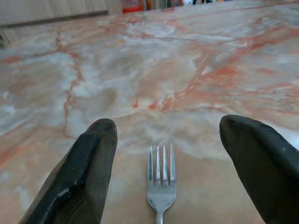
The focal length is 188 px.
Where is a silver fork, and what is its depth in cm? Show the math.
Position in the image: (159, 184)
Opposite edges: (147, 184), (175, 184)
Span in pixels = 175 - 147 = 28 px
True span ≈ 2.3 cm
Distance = focal length · true span / span in pixels = 188 · 2.3 / 28 = 15.4 cm
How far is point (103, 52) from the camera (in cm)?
40.6
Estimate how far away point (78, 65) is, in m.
0.368
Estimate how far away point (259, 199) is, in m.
0.072
